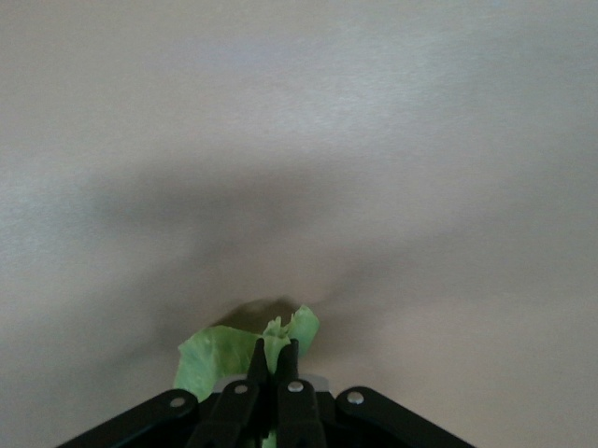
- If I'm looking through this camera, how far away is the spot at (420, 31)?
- 15.9 cm
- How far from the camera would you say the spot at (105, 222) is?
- 17.2 cm
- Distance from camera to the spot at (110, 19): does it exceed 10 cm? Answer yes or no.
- yes
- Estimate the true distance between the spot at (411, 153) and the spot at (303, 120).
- 5.3 cm
